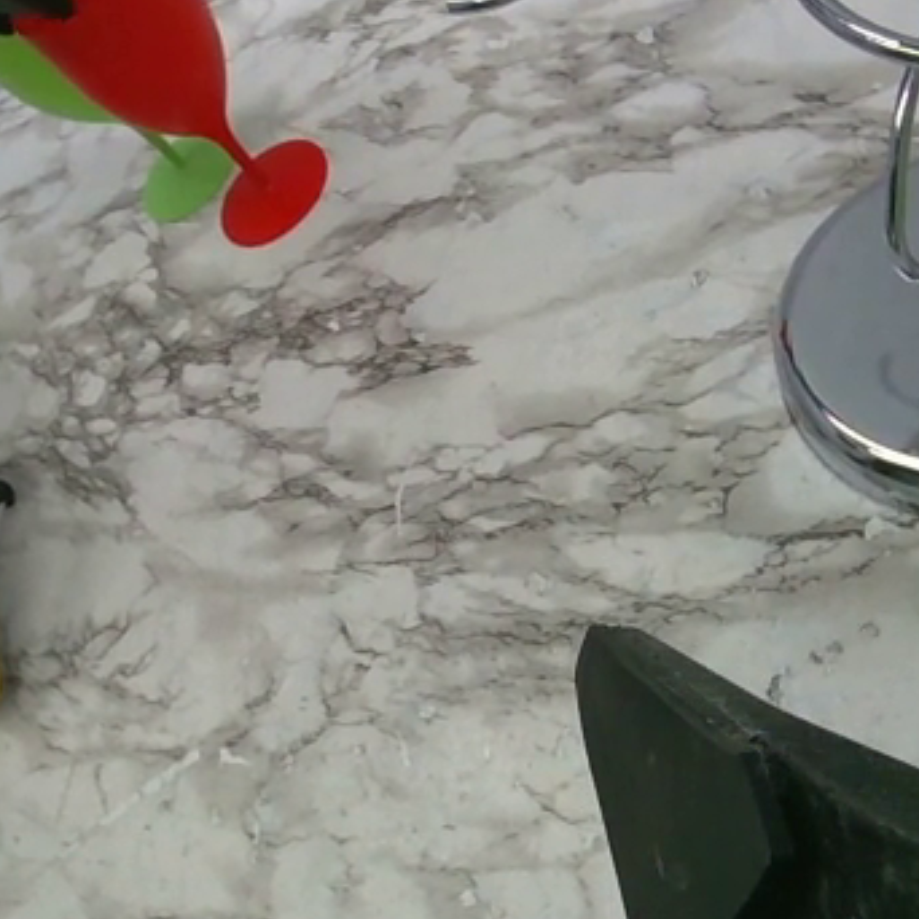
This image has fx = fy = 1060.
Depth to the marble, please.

From where the picture was taken, the marble is about 428 millimetres away.

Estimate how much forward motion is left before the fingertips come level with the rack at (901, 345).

Ignoring sideways offset, the rack is ahead of the fingertips along the gripper's axis by 190 millimetres.

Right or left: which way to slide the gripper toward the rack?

In the photo, the rack is found to the right of the gripper.

